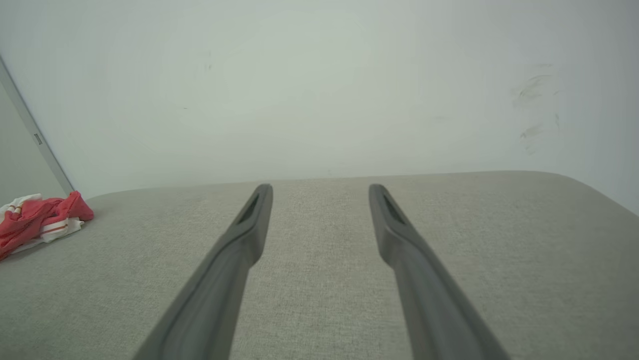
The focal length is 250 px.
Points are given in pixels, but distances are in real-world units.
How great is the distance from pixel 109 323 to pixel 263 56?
0.561m

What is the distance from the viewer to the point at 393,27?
19.98 inches

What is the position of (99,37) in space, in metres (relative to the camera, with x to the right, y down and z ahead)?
(-0.592, -0.377, 0.624)

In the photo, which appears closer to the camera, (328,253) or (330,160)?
(328,253)

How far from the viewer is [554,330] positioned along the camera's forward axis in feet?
0.605

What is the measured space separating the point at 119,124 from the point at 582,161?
4.123 ft

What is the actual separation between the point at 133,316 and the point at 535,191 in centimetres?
55.5

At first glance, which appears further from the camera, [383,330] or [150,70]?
[150,70]

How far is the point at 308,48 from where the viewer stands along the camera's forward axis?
1.814 feet

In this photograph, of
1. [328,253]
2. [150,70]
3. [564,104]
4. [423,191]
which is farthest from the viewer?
[150,70]

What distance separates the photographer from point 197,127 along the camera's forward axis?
685 mm

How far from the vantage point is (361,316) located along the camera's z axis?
0.718 feet

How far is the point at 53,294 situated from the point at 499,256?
1.765 ft

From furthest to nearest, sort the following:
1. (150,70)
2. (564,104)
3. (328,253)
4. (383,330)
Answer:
(150,70) → (564,104) → (328,253) → (383,330)

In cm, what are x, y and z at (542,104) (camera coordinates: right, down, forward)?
(49.1, -16.0, 51.4)

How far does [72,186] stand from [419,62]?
49.08 inches

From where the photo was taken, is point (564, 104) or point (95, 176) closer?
point (564, 104)

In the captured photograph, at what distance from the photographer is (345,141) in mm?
628

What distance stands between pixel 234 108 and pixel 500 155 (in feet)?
2.218

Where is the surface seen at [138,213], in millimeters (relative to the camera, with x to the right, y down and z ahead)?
(-346, 70, 458)

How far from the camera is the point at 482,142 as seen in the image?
57.0 centimetres

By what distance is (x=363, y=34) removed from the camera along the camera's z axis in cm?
52.2

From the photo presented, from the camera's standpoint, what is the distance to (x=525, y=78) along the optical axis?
501mm
